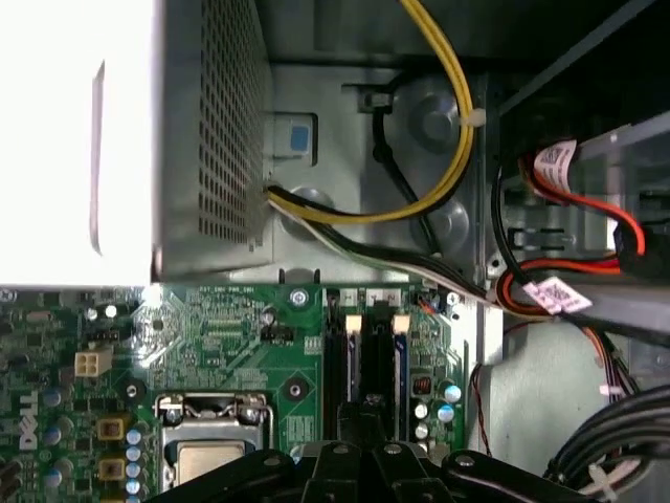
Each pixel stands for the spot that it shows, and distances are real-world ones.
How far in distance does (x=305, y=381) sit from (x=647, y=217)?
0.628ft

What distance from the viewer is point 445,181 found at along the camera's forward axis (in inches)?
5.81

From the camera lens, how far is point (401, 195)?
8.20 inches

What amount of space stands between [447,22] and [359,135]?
0.064 metres

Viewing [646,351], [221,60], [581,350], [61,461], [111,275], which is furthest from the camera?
[581,350]

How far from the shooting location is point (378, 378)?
18.6 centimetres

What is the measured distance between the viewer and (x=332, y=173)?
8.16 inches

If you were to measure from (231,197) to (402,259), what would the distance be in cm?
11.0

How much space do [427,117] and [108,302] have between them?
0.178 meters

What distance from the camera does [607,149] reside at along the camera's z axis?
0.130 meters

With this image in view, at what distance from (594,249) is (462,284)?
0.251 ft

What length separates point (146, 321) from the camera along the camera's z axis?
0.628 ft

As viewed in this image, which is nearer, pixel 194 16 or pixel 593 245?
pixel 194 16

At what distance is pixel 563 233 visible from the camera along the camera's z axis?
0.206m

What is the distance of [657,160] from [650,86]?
3.9 centimetres

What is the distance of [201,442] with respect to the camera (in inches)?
7.37

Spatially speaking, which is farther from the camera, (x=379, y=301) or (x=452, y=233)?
(x=452, y=233)

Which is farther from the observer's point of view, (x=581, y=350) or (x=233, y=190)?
(x=581, y=350)

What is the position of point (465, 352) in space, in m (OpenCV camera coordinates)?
(0.066, 0.048, 0.208)

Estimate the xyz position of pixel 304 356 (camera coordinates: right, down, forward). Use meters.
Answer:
(-0.014, 0.047, 0.195)

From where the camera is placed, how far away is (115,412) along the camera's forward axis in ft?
0.622

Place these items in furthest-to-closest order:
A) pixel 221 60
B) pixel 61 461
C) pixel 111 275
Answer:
pixel 61 461 > pixel 221 60 > pixel 111 275

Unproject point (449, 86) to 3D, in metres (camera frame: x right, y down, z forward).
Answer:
(0.059, -0.087, 0.210)
